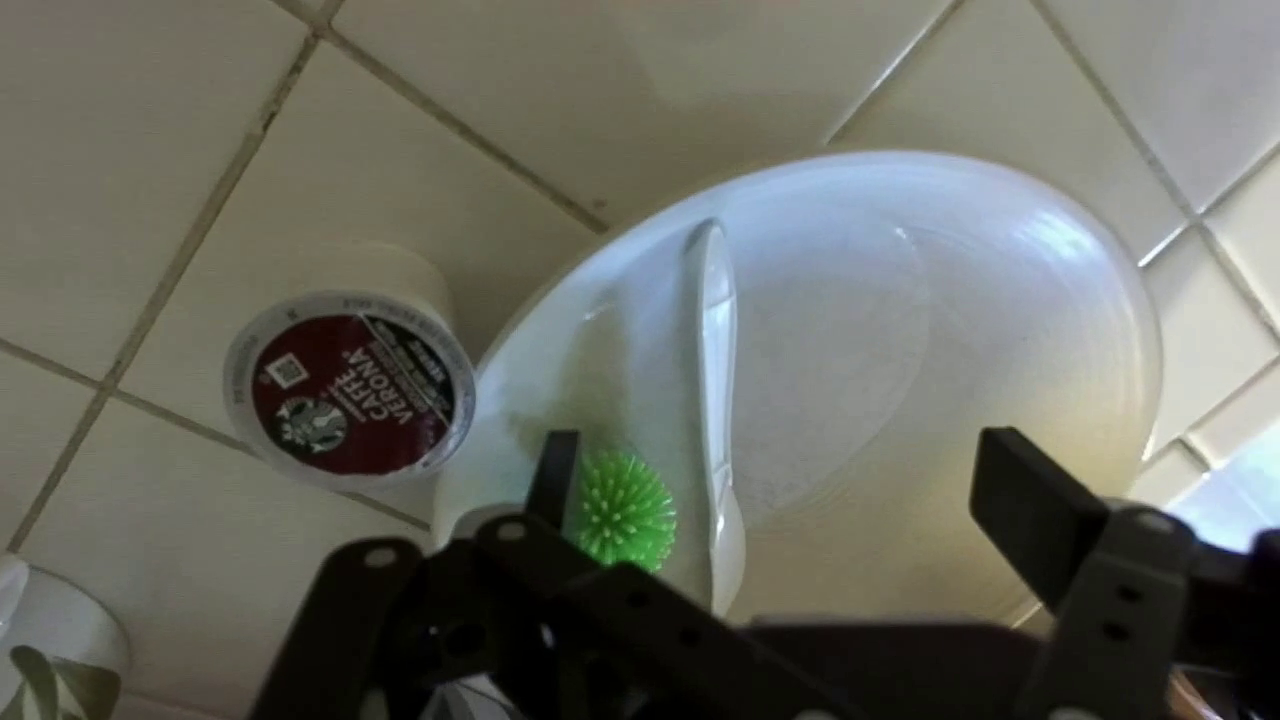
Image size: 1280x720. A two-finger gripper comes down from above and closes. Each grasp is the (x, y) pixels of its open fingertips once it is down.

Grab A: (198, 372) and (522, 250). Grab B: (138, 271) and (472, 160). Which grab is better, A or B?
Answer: A

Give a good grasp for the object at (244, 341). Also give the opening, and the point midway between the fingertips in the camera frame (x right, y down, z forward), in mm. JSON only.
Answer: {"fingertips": [[194, 373], [550, 293]], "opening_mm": 88, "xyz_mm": [-66, -8, 180]}

